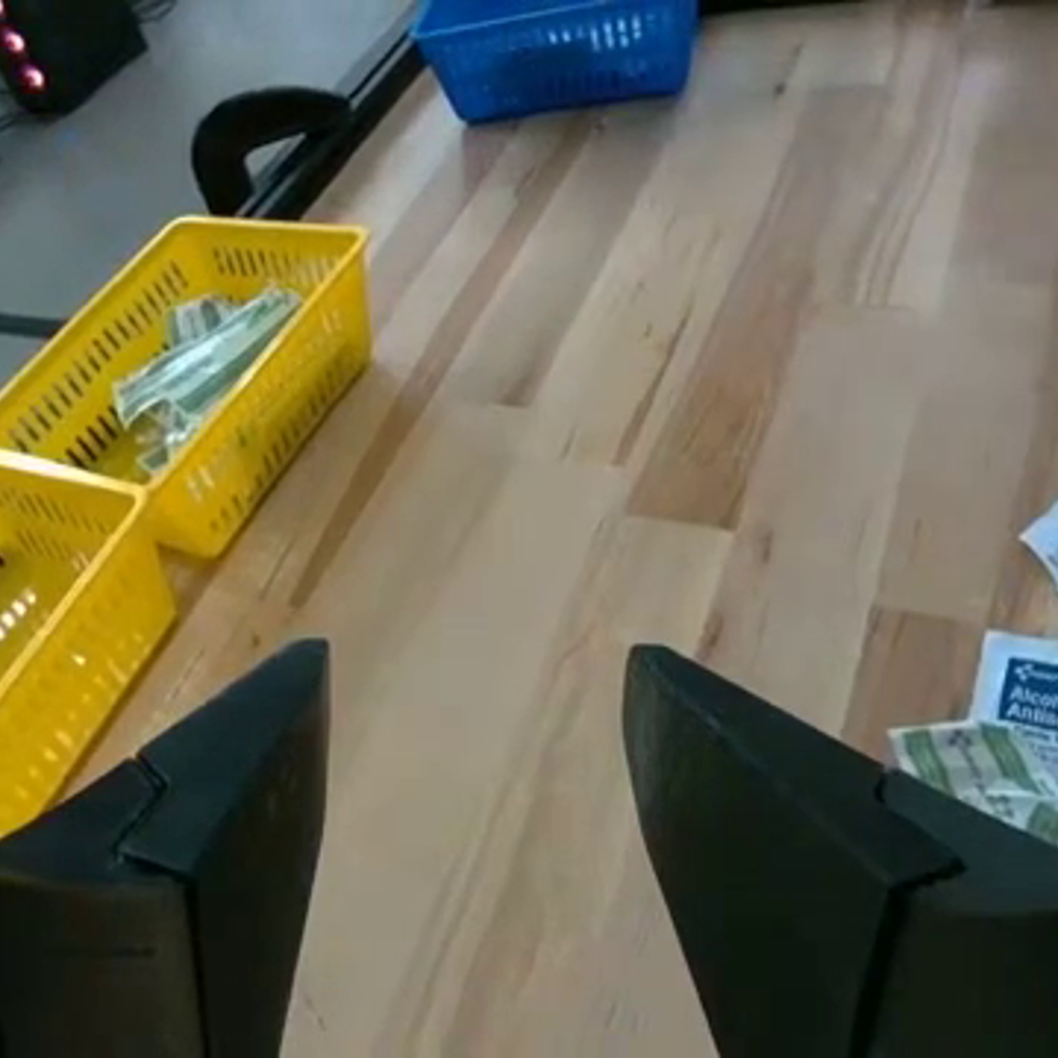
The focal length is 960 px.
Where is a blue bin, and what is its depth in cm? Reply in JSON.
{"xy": [527, 57], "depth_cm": 51.0}
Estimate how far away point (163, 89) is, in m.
3.240
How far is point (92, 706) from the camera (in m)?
0.326
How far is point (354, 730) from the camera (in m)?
0.305
